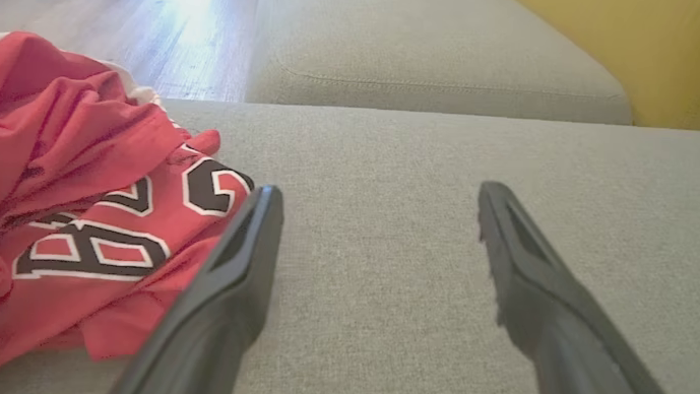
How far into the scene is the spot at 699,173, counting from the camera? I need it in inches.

16.6 in

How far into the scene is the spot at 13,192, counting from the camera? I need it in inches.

8.3 in

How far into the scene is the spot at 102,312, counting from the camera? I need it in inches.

8.6 in

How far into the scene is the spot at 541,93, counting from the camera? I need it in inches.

26.4 in

